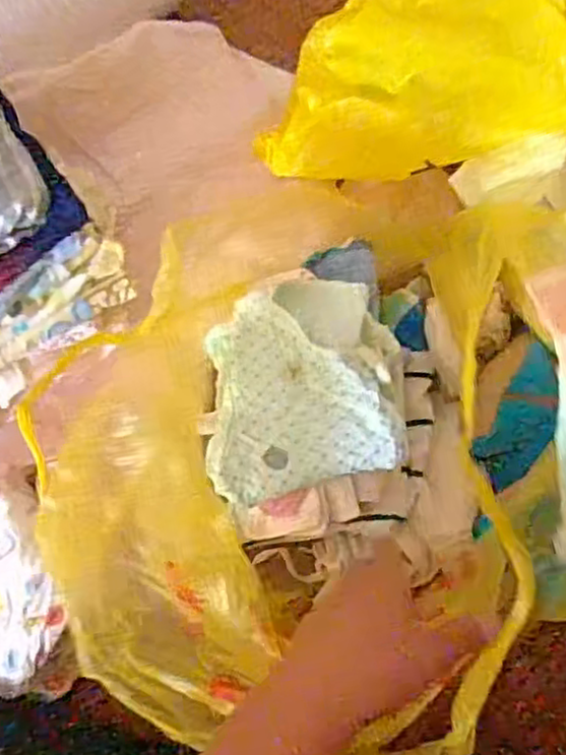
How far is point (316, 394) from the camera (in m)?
0.46
